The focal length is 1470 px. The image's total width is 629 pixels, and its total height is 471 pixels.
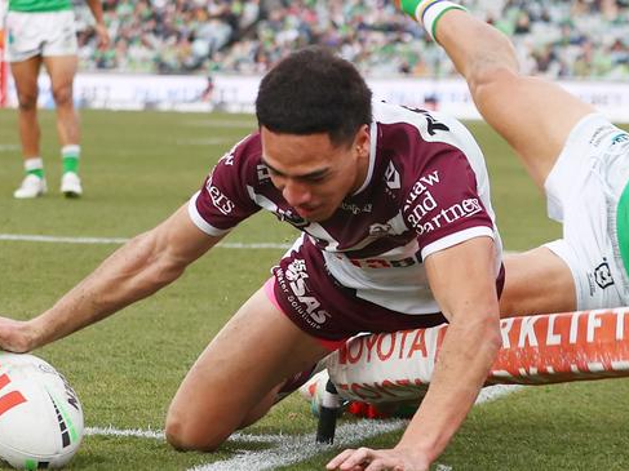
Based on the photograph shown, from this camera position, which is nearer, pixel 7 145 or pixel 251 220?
pixel 251 220

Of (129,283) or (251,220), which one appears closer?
(129,283)

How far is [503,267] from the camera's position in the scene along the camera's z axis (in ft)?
14.8

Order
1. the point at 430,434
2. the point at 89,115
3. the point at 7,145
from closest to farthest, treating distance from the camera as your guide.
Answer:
the point at 430,434
the point at 7,145
the point at 89,115

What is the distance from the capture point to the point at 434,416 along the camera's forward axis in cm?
345

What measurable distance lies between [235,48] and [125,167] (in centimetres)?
1802

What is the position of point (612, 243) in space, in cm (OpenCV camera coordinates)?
(102, 3, 504)

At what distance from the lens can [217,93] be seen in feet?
97.5

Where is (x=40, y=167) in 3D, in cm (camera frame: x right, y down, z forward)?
(-218, -55, 1174)

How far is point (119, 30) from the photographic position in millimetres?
34761

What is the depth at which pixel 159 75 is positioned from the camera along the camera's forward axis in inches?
1203

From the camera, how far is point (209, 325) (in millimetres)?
6524

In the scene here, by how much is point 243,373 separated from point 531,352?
1.00 m

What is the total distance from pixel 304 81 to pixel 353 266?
102 cm

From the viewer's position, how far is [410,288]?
4.43 meters

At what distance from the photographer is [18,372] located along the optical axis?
4187mm

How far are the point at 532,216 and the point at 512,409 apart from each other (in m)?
6.43

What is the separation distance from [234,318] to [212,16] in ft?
98.1

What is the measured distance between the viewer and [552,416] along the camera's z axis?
5013 mm

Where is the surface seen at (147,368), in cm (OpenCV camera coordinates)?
(-63, 50, 554)

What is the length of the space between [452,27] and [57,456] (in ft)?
8.57

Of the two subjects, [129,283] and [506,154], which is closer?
[129,283]

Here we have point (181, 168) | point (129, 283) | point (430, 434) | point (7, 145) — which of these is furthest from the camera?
point (7, 145)
